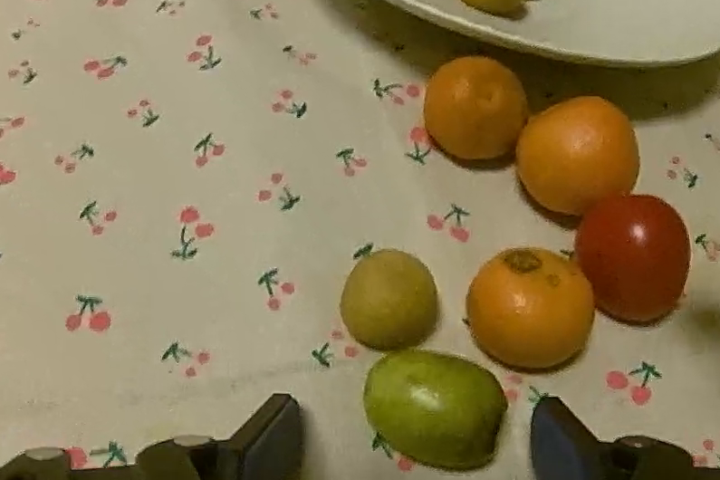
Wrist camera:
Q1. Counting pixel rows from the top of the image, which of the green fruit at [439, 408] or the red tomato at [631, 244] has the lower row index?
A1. the red tomato

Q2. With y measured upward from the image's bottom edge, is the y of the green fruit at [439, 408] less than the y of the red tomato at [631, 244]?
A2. yes

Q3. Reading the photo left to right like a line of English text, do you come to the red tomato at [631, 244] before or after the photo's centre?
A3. after

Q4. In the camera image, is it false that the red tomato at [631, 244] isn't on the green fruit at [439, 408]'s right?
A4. yes

